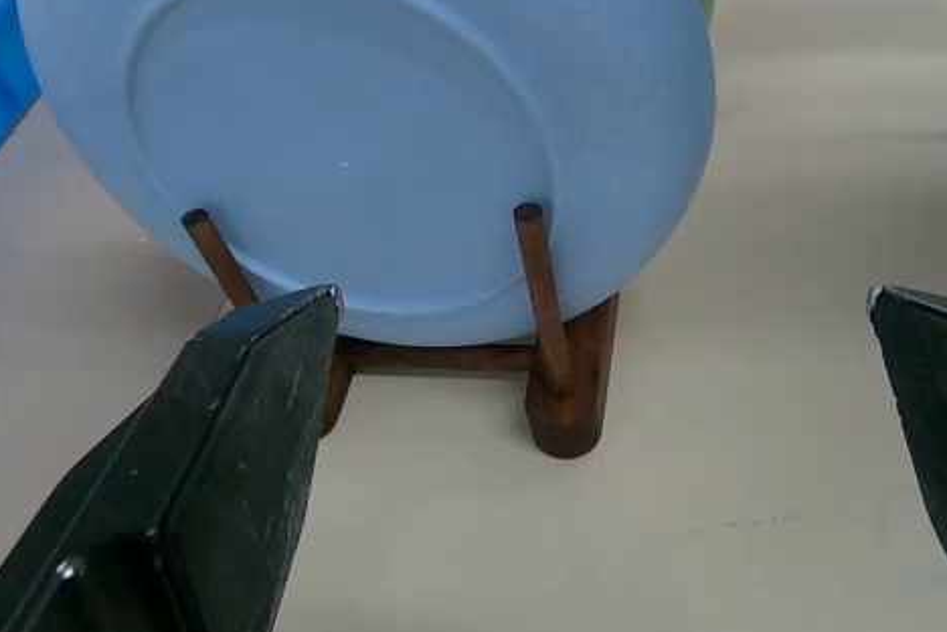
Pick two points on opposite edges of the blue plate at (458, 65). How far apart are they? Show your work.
True size: about 17.6 cm
Endpoints: (35, 65), (711, 65)
Size in pixels = 711 - 35 = 676 px
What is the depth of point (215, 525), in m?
0.066
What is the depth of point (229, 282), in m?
0.245
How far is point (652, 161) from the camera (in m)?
0.206
